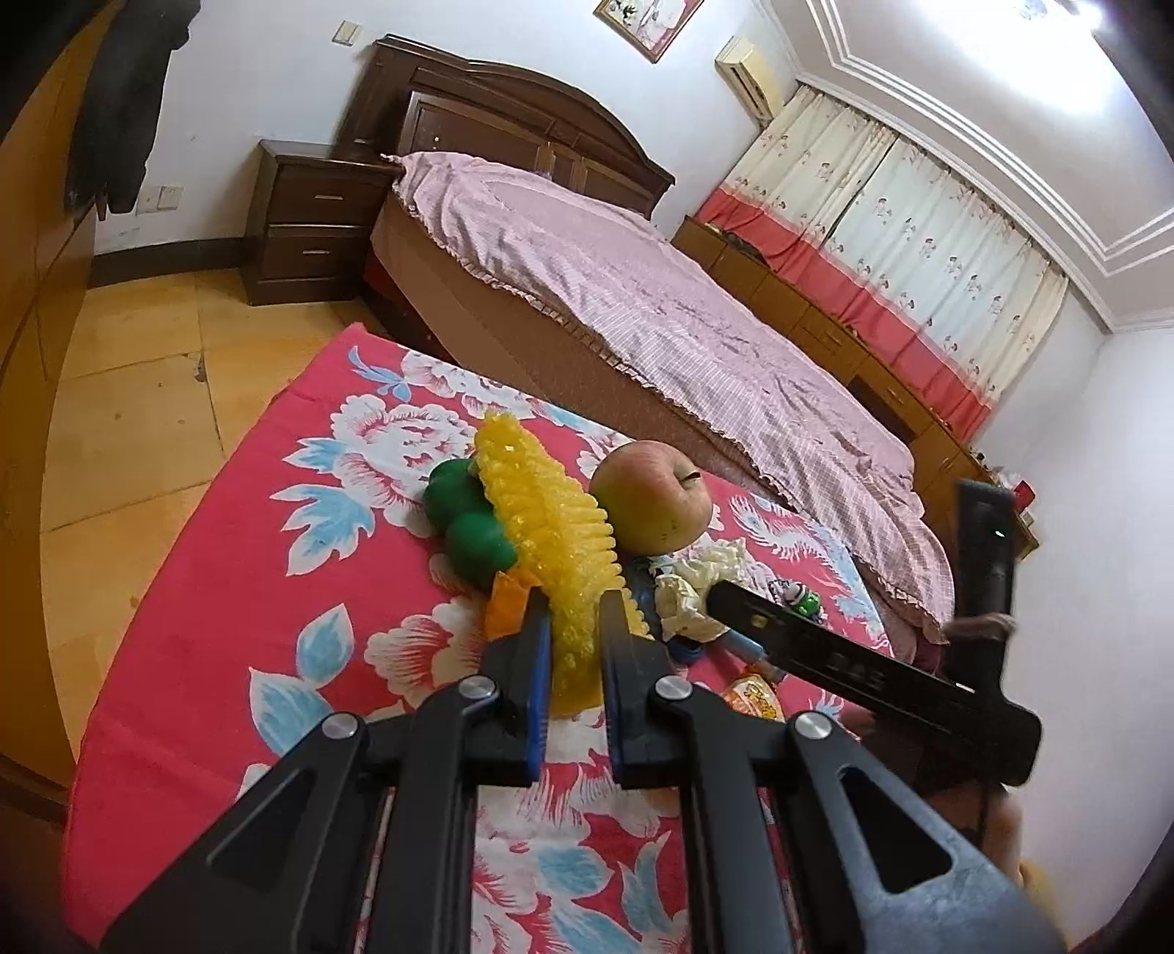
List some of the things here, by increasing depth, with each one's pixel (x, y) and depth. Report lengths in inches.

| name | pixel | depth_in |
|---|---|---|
| green plastic object | [478, 547] | 7.9 |
| orange object | [751, 695] | 8.3 |
| green plastic object | [452, 491] | 8.3 |
| red apple | [656, 501] | 9.5 |
| pink bed | [560, 271] | 37.9 |
| dark wooden nightstand | [315, 209] | 39.4 |
| floral curtain | [787, 192] | 101.4 |

